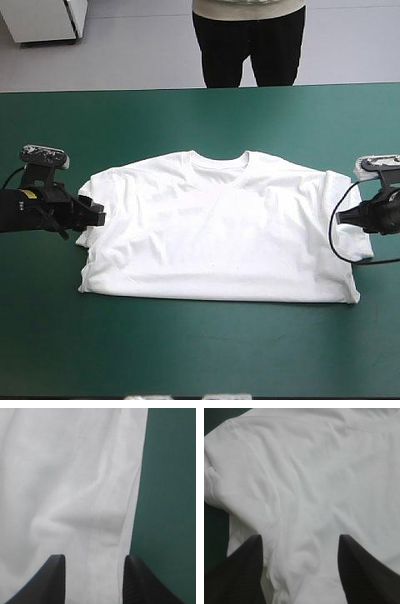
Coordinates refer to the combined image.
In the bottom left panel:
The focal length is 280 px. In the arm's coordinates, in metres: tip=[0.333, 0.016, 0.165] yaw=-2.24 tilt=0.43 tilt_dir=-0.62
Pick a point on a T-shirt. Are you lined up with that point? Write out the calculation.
T-shirt: at (12, 492)
Where the gripper would land: (95, 553)
Error right in the image ≈ -0.060 m
Error up in the image ≈ 0.043 m
Image right, in the arm's axes = (cos(yaw), sin(yaw)) = (cos(-2.24), sin(-2.24)) = (-0.620, -0.784)
Image up, in the arm's axes = (-sin(yaw), cos(yaw)) = (0.784, -0.620)
Move = error right * image right + error up * image up = -0.060 * (-0.620, -0.784) + 0.043 * (0.784, -0.620) = (0.071, 0.020) m
New position = tip + move = (0.333, 0.016) + (0.071, 0.020) = (0.404, 0.036) m
Distance to move = sqrt(0.071^2 + 0.020^2) = 0.074 m
Lined up (within 0.02 m)? 0.074 >= 0.02, so no
